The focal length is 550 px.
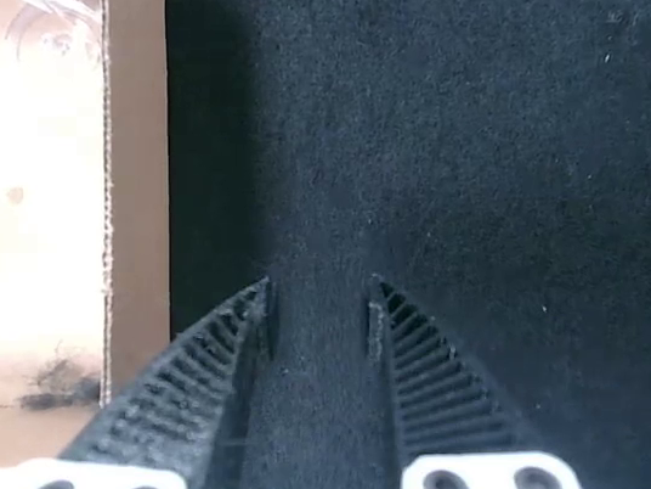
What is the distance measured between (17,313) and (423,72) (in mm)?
176

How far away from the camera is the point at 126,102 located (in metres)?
0.157

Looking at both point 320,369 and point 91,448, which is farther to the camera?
point 320,369

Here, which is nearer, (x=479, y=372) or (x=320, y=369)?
(x=479, y=372)

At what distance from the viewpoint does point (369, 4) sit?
8.07 inches

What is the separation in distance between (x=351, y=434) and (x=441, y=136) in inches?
4.49

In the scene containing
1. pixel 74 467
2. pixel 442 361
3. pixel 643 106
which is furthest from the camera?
pixel 643 106

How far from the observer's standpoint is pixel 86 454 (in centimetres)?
8.4

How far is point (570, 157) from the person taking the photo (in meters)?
0.200

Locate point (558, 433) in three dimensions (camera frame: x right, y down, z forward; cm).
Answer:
(8.3, 6.7, 20.0)

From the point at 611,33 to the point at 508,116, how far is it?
47 mm

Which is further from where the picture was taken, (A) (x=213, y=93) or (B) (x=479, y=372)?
(A) (x=213, y=93)

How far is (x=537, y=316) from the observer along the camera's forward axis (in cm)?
20.0

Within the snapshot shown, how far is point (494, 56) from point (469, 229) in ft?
0.210

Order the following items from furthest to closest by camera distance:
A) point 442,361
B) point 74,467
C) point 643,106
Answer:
1. point 643,106
2. point 442,361
3. point 74,467

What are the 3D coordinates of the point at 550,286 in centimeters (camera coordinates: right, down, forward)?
(8.1, 1.5, 20.0)

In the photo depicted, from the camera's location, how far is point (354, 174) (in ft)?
0.670

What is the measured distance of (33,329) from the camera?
207 mm

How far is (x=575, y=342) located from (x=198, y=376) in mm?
149

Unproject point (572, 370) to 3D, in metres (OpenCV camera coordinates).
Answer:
(0.088, 0.045, 0.200)

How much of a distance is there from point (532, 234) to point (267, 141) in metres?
0.103

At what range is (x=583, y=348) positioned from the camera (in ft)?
0.654

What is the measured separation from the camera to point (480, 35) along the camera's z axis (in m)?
0.203
